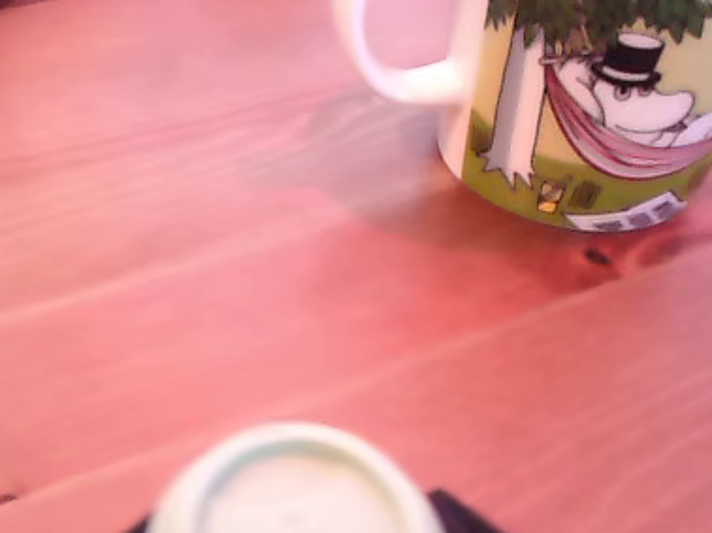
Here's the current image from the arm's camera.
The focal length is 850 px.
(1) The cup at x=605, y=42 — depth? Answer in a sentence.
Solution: The cup at x=605, y=42 sits about 0.184 meters away.
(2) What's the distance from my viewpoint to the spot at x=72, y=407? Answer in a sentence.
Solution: The spot at x=72, y=407 sits about 0.159 meters away.
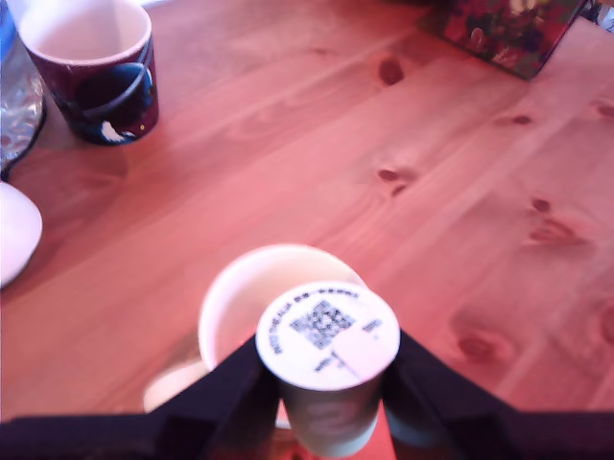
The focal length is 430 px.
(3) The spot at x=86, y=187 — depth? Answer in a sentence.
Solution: The spot at x=86, y=187 sits about 0.310 meters away.
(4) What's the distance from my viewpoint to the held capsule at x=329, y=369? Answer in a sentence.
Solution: The held capsule at x=329, y=369 sits about 0.091 meters away.
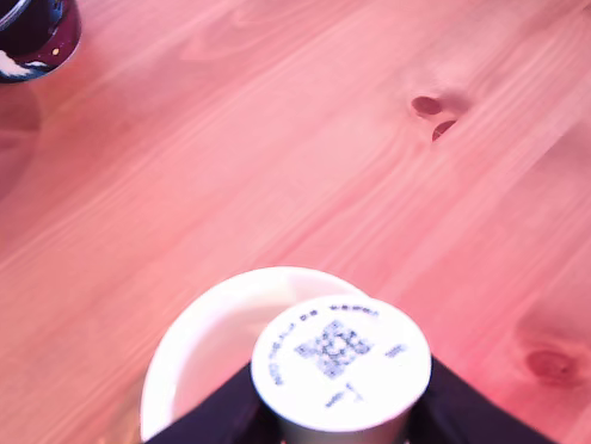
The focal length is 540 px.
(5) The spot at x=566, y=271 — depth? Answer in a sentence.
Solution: The spot at x=566, y=271 sits about 0.263 meters away.
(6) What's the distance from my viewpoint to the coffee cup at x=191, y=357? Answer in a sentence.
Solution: The coffee cup at x=191, y=357 sits about 0.171 meters away.
